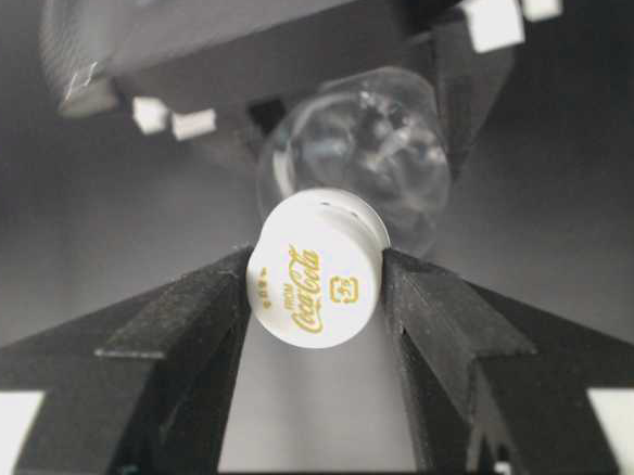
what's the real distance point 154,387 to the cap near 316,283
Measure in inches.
2.7

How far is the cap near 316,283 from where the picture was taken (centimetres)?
15.5

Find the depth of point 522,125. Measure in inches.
12.7

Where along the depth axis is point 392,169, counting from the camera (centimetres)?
22.0

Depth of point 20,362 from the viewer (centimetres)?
8.6

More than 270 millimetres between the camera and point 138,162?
yes

